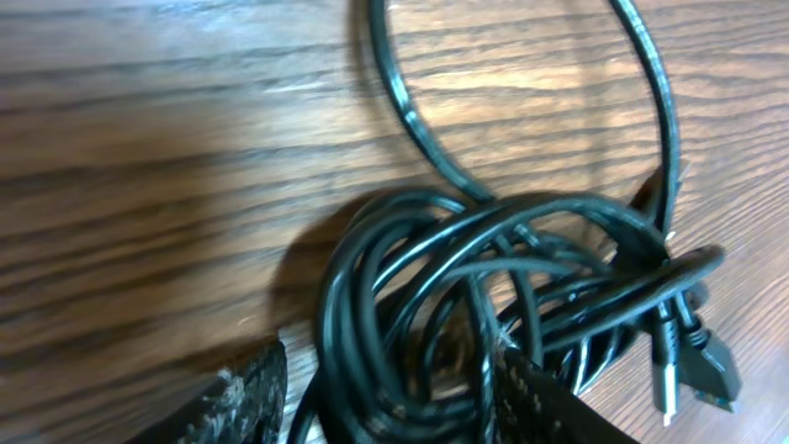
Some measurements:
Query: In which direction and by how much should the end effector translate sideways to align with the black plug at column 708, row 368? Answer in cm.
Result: Approximately 9.9 centimetres to the right.
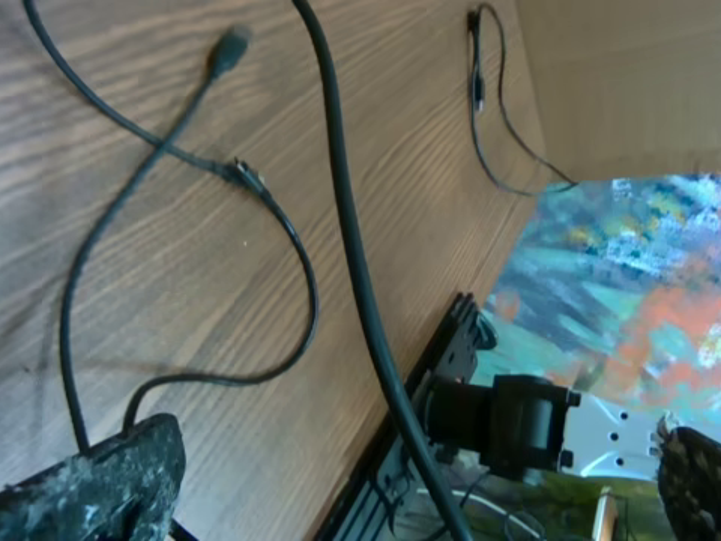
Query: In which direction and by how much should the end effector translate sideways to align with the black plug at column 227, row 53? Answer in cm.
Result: Approximately 13.2 centimetres to the left.
